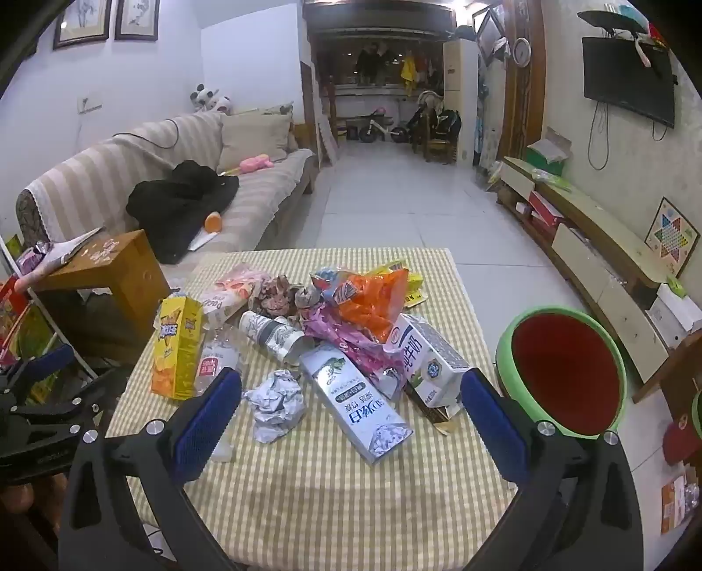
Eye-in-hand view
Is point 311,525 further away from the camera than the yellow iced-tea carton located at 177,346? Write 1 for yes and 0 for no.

0

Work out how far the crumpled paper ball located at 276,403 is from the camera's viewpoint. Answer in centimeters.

25.5 centimeters

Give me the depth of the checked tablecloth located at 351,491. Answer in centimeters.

21.9 centimeters

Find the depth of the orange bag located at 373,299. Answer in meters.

0.330 meters

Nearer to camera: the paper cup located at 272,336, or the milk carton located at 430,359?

the milk carton

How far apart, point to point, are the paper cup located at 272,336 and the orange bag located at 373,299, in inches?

5.2 inches

